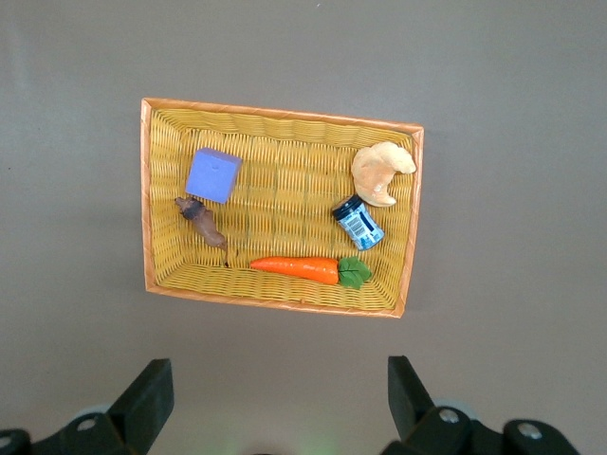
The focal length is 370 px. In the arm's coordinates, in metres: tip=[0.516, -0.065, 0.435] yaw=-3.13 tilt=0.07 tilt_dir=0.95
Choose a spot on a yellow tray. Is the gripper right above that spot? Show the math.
Yellow tray: at (296, 154)
Where the gripper would land: (307, 220)
Error right in the picture: about -0.017 m
Error up in the picture: about 0.102 m
Picture right, in the arm's axes = (cos(yaw), sin(yaw)) = (cos(-3.13), sin(-3.13)) = (-1.000, -0.012)
Picture up, in the arm's axes = (-sin(yaw), cos(yaw)) = (0.012, -1.000)
Move = error right * picture right + error up * picture up = -0.017 * (-1.000, -0.012) + 0.102 * (0.012, -1.000) = (0.018, -0.102) m
Target = tip + move = (0.516, -0.065) + (0.018, -0.102) = (0.534, -0.167) m
Distance to move = sqrt(0.018^2 + (-0.102)^2) = 0.104 m
Lined up (within 0.02 m)? 0.104 >= 0.02, so no
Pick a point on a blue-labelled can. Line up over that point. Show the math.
Blue-labelled can: at (351, 213)
Where the gripper would land: (307, 220)
Error right in the picture: about 0.064 m
Error up in the picture: about 0.014 m
Picture right, in the arm's axes = (cos(yaw), sin(yaw)) = (cos(-3.13), sin(-3.13)) = (-1.000, -0.012)
Picture up, in the arm's axes = (-sin(yaw), cos(yaw)) = (0.012, -1.000)
Move = error right * picture right + error up * picture up = 0.064 * (-1.000, -0.012) + 0.014 * (0.012, -1.000) = (-0.064, -0.015) m
Target = tip + move = (0.516, -0.065) + (-0.064, -0.015) = (0.452, -0.080) m
Distance to move = sqrt((-0.064)^2 + (-0.015)^2) = 0.066 m
Lined up already (within 0.02 m)? 0.066 >= 0.02, so no
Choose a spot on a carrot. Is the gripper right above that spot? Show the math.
Carrot: at (319, 269)
Where the gripper would land: (307, 220)
Error right in the picture: about 0.017 m
Error up in the picture: about -0.071 m
Picture right, in the arm's axes = (cos(yaw), sin(yaw)) = (cos(-3.13), sin(-3.13)) = (-1.000, -0.012)
Picture up, in the arm's axes = (-sin(yaw), cos(yaw)) = (0.012, -1.000)
Move = error right * picture right + error up * picture up = 0.017 * (-1.000, -0.012) + (-0.071) * (0.012, -1.000) = (-0.018, 0.071) m
Target = tip + move = (0.516, -0.065) + (-0.018, 0.071) = (0.498, 0.006) m
Distance to move = sqrt((-0.018)^2 + 0.071^2) = 0.073 m
Lined up (within 0.02 m)? 0.073 >= 0.02, so no
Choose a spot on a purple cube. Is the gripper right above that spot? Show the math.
Purple cube: at (211, 180)
Where the gripper would land: (307, 220)
Error right in the picture: about -0.130 m
Error up in the picture: about 0.067 m
Picture right, in the arm's axes = (cos(yaw), sin(yaw)) = (cos(-3.13), sin(-3.13)) = (-1.000, -0.012)
Picture up, in the arm's axes = (-sin(yaw), cos(yaw)) = (0.012, -1.000)
Move = error right * picture right + error up * picture up = -0.130 * (-1.000, -0.012) + 0.067 * (0.012, -1.000) = (0.131, -0.065) m
Target = tip + move = (0.516, -0.065) + (0.131, -0.065) = (0.647, -0.130) m
Distance to move = sqrt(0.131^2 + (-0.065)^2) = 0.146 m
Lined up (within 0.02 m)? 0.146 >= 0.02, so no
